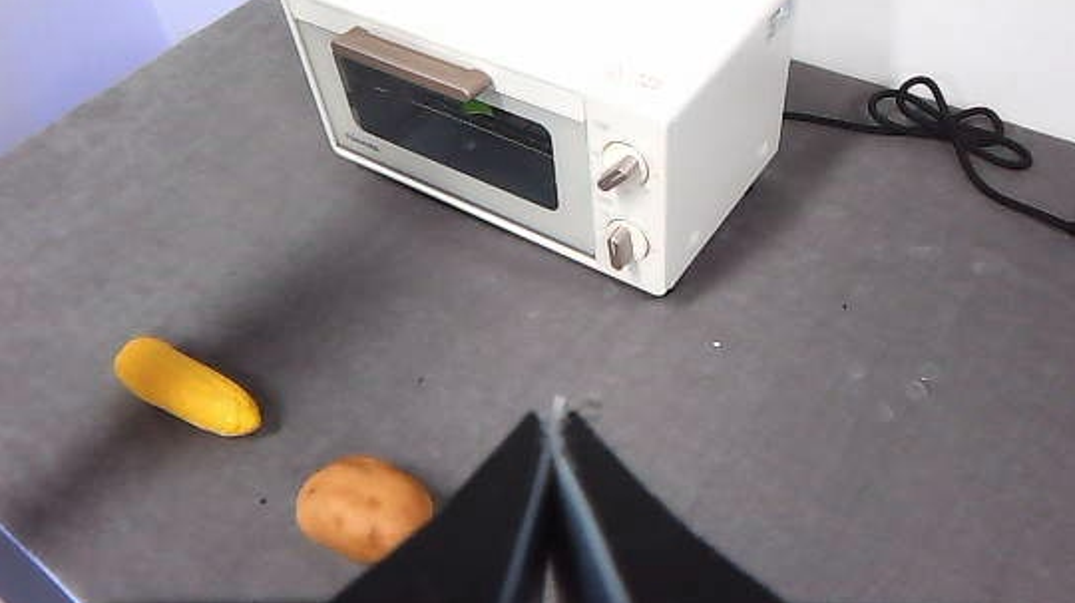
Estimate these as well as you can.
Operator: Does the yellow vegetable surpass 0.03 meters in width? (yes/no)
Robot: Yes.
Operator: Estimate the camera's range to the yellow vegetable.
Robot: Maybe 0.660 meters.
